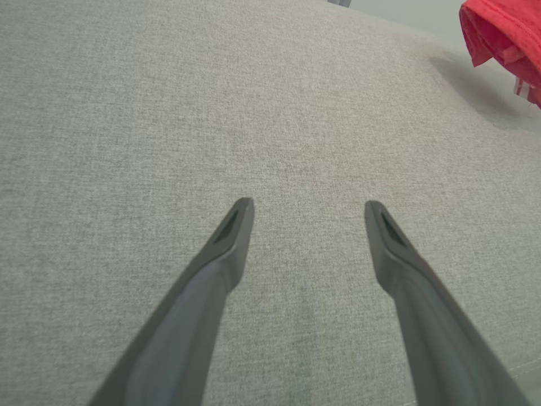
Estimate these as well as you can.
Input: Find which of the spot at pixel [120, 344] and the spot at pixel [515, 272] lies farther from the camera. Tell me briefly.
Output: The spot at pixel [515, 272] is the farther one.
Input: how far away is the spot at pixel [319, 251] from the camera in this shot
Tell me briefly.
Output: 158mm, roughly.
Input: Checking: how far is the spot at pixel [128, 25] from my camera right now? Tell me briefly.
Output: Roughly 214mm.
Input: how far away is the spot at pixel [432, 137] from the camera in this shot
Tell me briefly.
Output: 224mm or so.
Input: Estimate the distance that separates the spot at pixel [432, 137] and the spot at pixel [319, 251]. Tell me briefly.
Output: About 156mm.
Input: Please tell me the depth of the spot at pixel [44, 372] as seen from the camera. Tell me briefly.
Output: 116mm.
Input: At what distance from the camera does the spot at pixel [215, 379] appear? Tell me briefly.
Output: 128mm from the camera.
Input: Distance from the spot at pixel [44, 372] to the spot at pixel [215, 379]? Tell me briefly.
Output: About 69mm apart.
